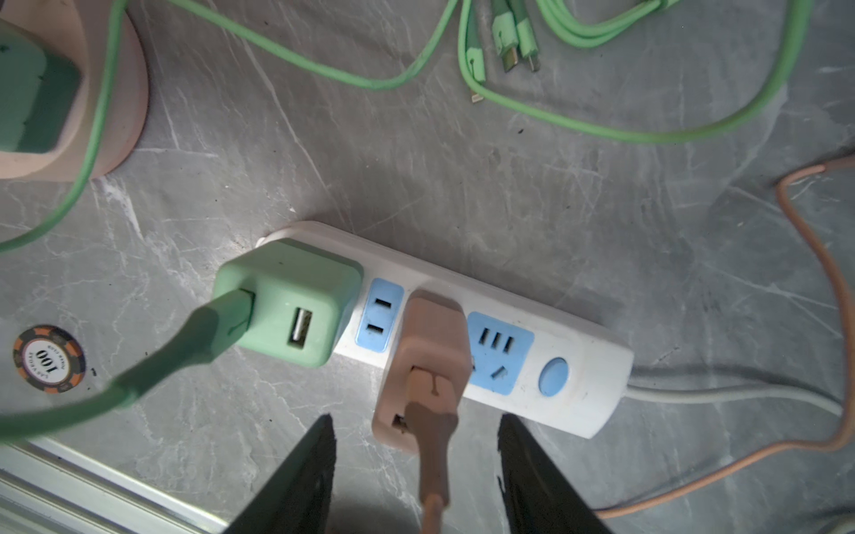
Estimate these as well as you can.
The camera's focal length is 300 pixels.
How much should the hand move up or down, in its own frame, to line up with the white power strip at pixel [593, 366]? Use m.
Down: 0.022 meters.
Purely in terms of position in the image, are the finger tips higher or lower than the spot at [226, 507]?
Higher.
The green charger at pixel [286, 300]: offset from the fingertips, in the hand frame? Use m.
Left: 0.039 meters, up: 0.035 meters, forward: 0.016 meters.
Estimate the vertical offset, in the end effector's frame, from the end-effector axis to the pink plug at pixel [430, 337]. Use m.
Up: 0.021 meters.
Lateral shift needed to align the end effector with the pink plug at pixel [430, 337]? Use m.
Right: 0.005 meters.
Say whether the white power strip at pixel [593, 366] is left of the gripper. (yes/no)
No.
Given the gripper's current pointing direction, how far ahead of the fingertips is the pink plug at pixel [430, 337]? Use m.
Around 0.015 meters.
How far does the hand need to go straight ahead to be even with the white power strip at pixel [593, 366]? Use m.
Around 0.046 meters.
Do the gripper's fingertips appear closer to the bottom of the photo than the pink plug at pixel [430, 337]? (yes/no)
Yes.
